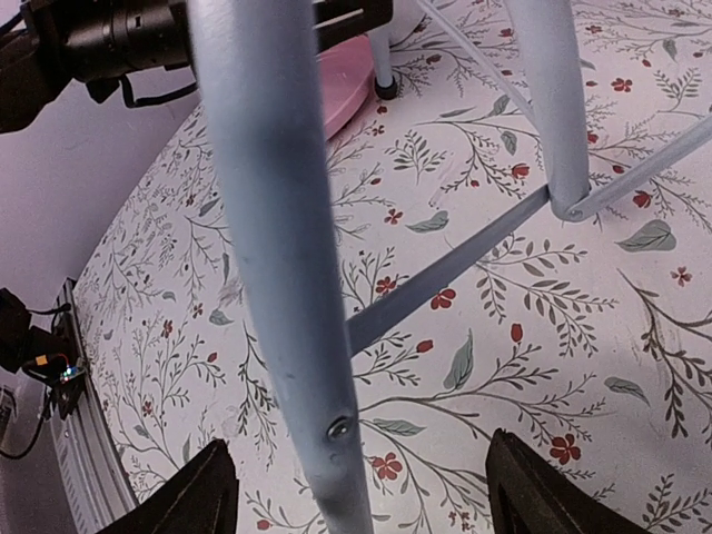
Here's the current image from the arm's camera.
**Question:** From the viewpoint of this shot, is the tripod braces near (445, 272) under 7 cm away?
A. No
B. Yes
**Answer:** A

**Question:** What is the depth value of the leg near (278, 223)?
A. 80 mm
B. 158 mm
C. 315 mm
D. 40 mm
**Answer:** D

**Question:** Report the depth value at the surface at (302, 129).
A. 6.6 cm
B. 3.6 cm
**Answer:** B

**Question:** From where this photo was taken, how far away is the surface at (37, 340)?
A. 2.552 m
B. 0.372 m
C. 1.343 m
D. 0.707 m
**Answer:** B

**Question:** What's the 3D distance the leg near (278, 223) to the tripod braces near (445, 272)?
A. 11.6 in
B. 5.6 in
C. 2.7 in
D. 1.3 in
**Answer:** C

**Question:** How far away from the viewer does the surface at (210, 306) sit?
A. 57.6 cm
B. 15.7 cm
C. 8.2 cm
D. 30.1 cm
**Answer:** D

